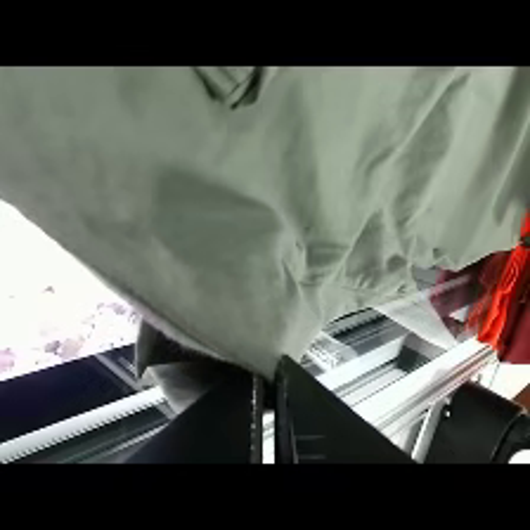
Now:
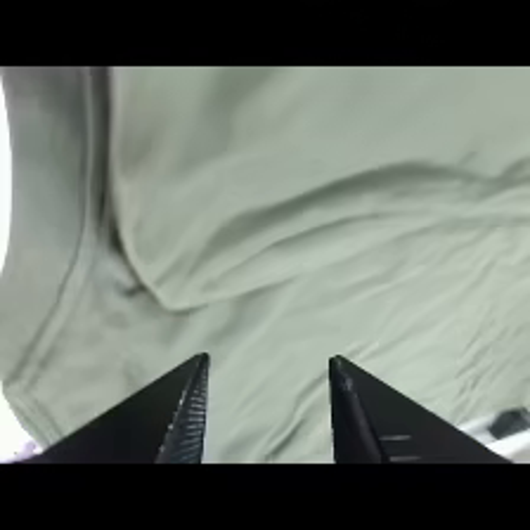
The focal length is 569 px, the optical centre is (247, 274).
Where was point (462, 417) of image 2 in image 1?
[366, 352]
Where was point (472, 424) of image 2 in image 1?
[377, 361]
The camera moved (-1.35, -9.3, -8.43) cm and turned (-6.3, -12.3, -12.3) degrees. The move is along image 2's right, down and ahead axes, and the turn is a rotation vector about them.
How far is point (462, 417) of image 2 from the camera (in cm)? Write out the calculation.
Same point in image 1: (366, 352)
Lens distortion: small
Corrected for the turn = (366, 352) rotated by (6.3, 12.3, 12.3) degrees = (484, 331)
Shift in y = 331 - 417 = -86 px
Pixels from centre = 331 - 274 = 57 px
Depth = (focal length * move down - pixels from centre * move ahead) / shift = (569 * (-9.3) - 57 * (-8.43)) / (-86) = (-5291.7 - (-480.51)) / (-86) = -4811.19 / (-86) = 55.9 cm
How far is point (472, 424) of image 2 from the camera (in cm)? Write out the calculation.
Same point in image 1: (377, 361)
Lens distortion: small
Corrected for the turn = (377, 361) rotated by (6.3, 12.3, 12.3) degrees = (494, 343)
Shift in y = 343 - 424 = -81 px
Pixels from centre = 343 - 274 = 69 px
Depth = (focal length * move down - pixels from centre * move ahead) / shift = (569 * (-9.3) - 69 * (-8.43)) / (-81) = (-5291.7 - (-581.67)) / (-81) = -4710.03 / (-81) = 58.1 cm
